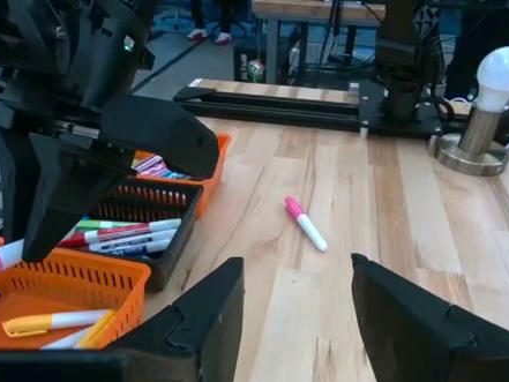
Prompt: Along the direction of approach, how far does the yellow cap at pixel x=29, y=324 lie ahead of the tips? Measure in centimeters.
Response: 13.9 cm

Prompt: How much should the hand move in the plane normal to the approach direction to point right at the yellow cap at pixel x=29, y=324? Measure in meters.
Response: left 0.192 m / down 0.123 m

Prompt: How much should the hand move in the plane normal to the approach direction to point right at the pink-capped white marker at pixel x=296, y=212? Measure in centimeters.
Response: right 2.1 cm / down 8.8 cm

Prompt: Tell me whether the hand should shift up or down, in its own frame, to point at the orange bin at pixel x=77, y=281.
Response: down

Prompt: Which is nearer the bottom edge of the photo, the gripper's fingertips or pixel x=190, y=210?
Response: the gripper's fingertips

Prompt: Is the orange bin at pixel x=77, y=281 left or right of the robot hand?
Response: left

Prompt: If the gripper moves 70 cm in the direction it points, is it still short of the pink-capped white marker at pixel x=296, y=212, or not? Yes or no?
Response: no

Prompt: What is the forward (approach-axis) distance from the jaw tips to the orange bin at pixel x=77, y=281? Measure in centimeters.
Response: 16.6 cm

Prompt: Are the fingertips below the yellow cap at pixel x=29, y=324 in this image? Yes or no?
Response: no

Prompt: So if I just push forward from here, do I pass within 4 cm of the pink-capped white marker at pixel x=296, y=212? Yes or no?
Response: no

